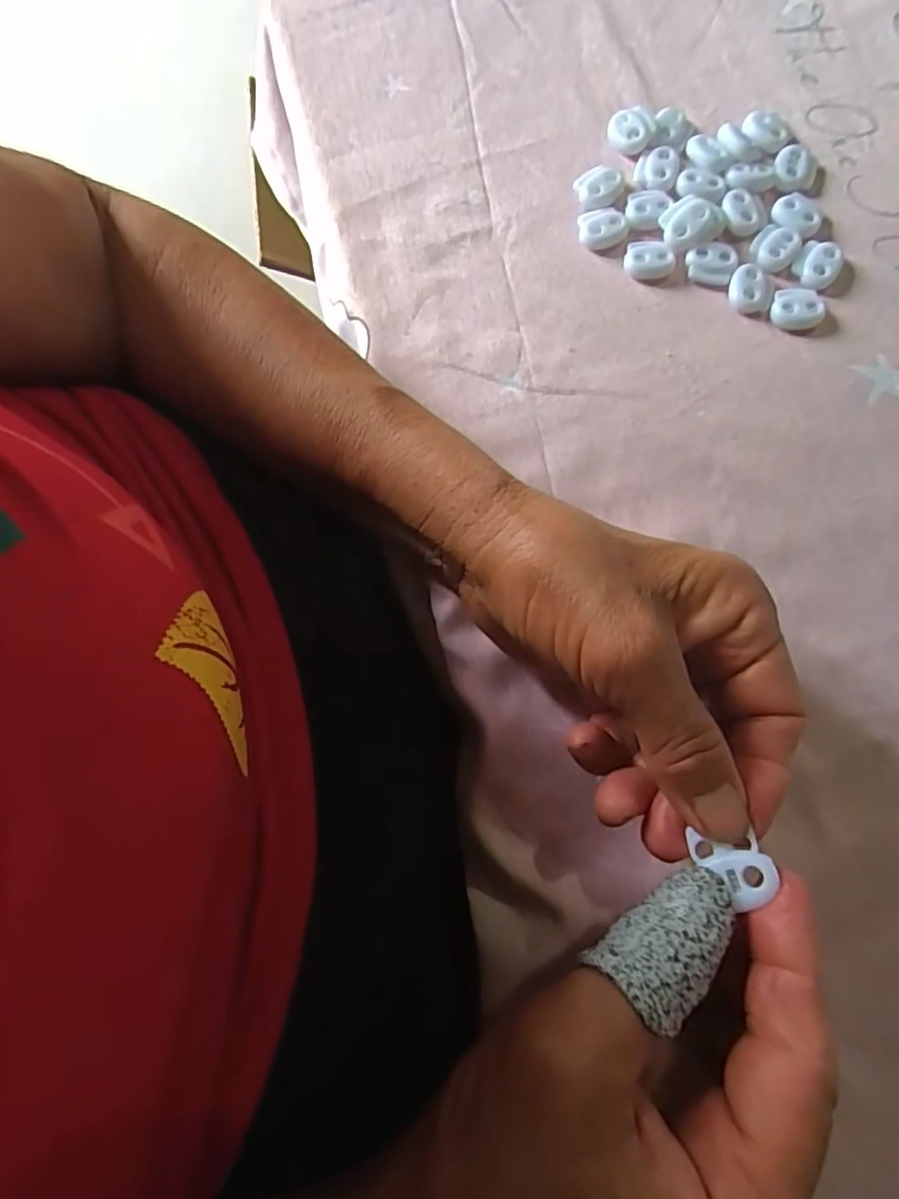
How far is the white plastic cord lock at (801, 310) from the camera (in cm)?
26.7
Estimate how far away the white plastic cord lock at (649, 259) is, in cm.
27.3
